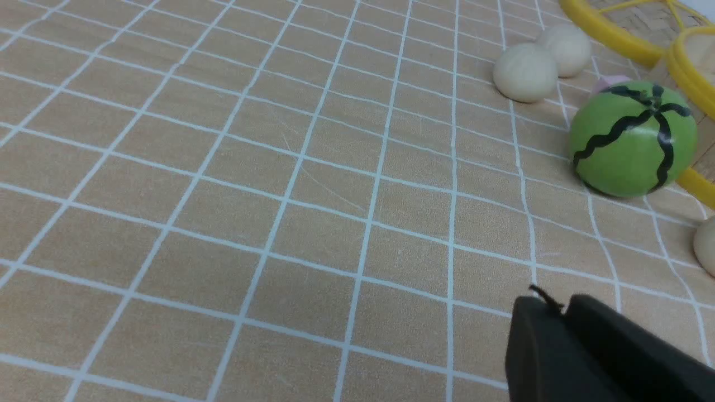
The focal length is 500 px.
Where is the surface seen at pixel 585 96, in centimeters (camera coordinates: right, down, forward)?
(19.8, -9.8, 44.7)

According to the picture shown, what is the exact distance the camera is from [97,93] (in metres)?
0.30

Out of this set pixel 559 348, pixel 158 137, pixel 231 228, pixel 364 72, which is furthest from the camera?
pixel 364 72

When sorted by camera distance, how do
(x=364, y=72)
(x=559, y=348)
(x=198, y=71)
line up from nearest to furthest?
1. (x=559, y=348)
2. (x=198, y=71)
3. (x=364, y=72)

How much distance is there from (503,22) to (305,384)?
43.9 centimetres

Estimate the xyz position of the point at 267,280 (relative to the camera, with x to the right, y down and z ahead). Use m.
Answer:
(-0.043, 0.034, 0.237)

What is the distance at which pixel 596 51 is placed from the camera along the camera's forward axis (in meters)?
0.53

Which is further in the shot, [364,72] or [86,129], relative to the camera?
[364,72]

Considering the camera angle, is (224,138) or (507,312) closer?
(507,312)

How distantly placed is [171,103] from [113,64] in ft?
0.17

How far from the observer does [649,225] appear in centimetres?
33.6

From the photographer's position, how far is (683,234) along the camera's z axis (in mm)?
339

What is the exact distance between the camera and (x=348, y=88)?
1.201ft

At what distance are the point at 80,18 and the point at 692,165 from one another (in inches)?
17.72

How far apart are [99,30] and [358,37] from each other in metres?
0.19

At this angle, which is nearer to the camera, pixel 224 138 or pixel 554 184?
pixel 224 138

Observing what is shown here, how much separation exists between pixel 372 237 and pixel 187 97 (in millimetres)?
149

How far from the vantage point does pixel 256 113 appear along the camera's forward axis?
0.32 metres

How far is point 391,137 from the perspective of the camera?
337 millimetres

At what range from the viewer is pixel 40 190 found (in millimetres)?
242

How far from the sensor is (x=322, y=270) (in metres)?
0.25

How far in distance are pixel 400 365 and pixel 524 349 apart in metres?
0.12

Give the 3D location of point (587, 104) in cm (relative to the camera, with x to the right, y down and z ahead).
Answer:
(15.1, -6.9, 33.7)
